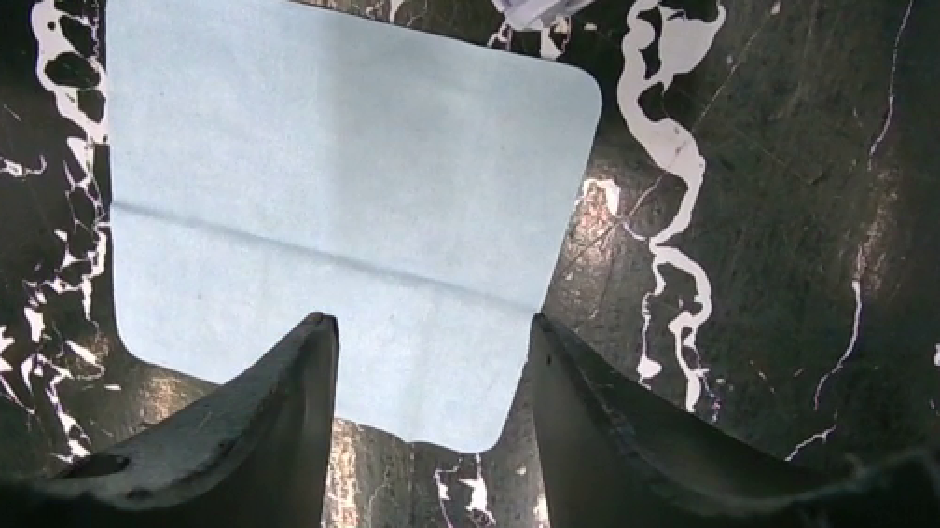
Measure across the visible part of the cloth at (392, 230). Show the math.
Physical size: about 14.0 cm
Endpoints: (110, 165), (552, 268)
Size in the image = sqrt((552 - 110)^2 + (268 - 165)^2) = 454 px
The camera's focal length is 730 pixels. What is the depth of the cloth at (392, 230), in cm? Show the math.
Depth = focal length * physical size / size in the image = 730 * 14.0 / 454 = 22.5 cm
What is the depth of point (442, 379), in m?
0.239
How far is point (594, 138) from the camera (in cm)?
19.7
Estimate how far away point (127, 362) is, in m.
0.262
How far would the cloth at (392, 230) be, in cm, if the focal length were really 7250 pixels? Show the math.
Depth = focal length * physical size / size in the image = 7250 * 14.0 / 454 = 223.6 cm
